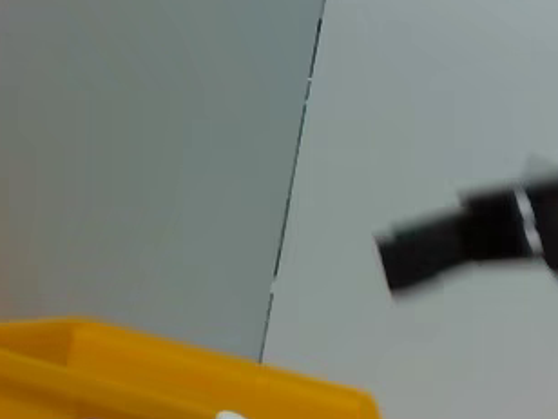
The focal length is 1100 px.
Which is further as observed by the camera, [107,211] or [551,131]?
[551,131]

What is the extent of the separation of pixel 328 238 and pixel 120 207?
0.26 meters

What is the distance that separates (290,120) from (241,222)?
4.09 inches

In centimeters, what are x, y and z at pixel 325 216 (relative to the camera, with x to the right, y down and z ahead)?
(3.8, 0.6, 93.0)

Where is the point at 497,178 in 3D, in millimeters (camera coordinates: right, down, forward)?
(168, -24, 880)

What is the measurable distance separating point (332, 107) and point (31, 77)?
368 millimetres

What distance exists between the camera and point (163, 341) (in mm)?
609

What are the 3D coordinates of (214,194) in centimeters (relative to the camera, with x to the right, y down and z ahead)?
(-4.8, -1.1, 82.7)

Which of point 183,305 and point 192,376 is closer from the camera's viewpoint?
point 192,376

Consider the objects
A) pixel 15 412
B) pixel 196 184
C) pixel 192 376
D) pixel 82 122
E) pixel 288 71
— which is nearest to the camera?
pixel 15 412

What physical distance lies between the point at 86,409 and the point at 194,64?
35.2 centimetres

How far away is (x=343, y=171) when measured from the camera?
926mm

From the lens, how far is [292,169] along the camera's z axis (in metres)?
0.94

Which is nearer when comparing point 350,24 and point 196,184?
point 196,184

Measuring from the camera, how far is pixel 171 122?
75.5cm

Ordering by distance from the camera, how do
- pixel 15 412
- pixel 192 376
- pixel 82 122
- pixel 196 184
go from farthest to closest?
pixel 196 184
pixel 82 122
pixel 192 376
pixel 15 412

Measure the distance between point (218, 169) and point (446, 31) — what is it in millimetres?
224

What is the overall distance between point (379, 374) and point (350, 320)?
0.160ft

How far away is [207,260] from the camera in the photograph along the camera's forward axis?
832 mm

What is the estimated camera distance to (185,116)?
77.1 centimetres

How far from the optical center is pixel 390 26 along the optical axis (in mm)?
916

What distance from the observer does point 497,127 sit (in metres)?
0.88

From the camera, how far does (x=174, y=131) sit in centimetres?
75.9
